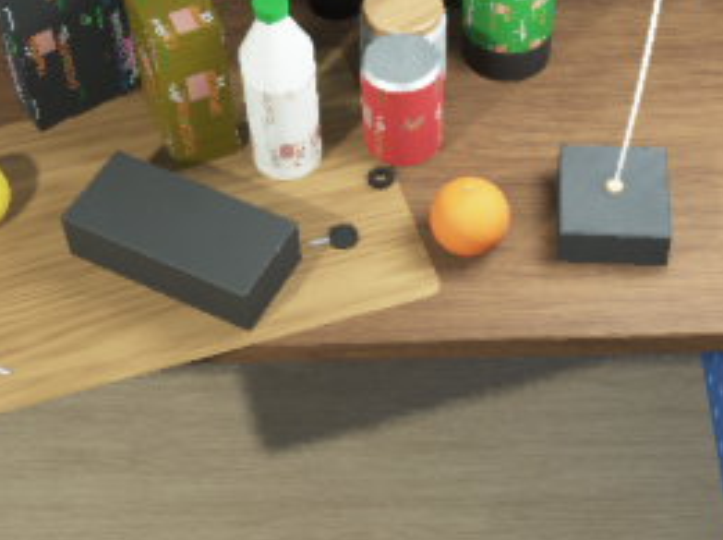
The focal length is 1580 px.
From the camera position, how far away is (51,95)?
1497mm

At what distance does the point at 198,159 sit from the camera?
58.40 inches

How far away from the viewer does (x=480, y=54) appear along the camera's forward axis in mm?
1523

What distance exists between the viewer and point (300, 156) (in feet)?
4.773

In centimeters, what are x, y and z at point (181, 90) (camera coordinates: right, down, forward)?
(-16.1, -16.1, 140.7)

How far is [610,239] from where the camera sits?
4.498ft

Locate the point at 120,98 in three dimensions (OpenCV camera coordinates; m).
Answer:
(-0.237, -0.169, 1.549)

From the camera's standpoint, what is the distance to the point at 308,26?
5.250ft

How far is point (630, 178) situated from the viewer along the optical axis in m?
1.402

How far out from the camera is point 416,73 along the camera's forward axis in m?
1.400

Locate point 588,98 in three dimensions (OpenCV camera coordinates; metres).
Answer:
(0.219, -0.166, 1.523)

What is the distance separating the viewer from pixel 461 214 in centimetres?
136.6
